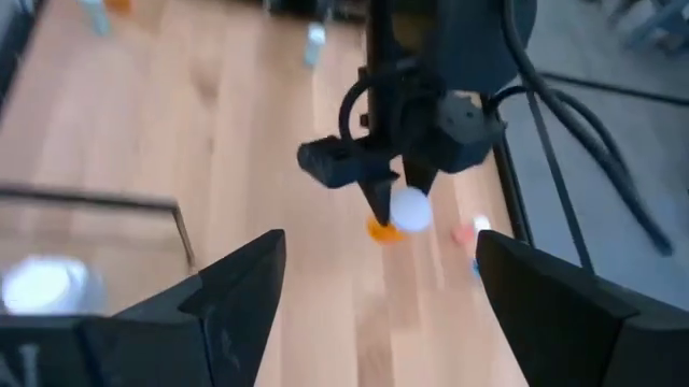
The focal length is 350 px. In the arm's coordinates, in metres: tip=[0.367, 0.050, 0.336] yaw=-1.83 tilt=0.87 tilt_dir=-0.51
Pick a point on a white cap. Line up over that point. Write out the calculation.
White cap: at (410, 203)
Where the gripper would land: (265, 337)
Error right in the image ≈ 0.111 m
Error up in the image ≈ 0.111 m
Image right, in the arm's axes = (cos(yaw), sin(yaw)) = (cos(-1.83), sin(-1.83)) = (-0.256, -0.967)
Image up, in the arm's axes = (-sin(yaw), cos(yaw)) = (0.967, -0.256)
Move = error right × image right + error up × image up = 0.111 × (-0.256, -0.967) + 0.111 × (0.967, -0.256) = (0.079, -0.136) m
New position = tip + move = (0.367, 0.050) + (0.079, -0.136) = (0.446, -0.086) m
Distance to move = √(0.079² + (-0.136)²) = 0.157 m
Lined up before moving (within 0.02 m)? 0.157 ≥ 0.02, so no
